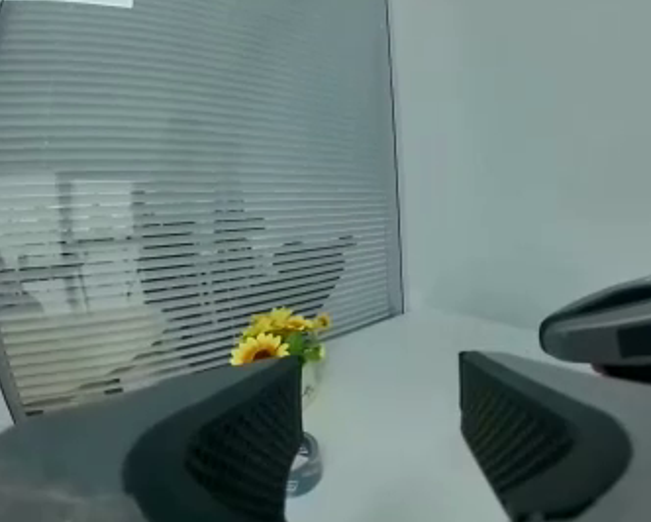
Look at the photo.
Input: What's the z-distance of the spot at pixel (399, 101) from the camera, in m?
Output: Roughly 0.885 m from the viewpoint.
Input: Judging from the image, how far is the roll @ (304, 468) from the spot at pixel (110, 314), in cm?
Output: About 47.5 cm, straight-line.
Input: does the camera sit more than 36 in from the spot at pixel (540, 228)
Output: No
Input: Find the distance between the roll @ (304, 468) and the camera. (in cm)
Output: It's roughly 37.3 cm from the lens.
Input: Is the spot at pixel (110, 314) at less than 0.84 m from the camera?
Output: Yes
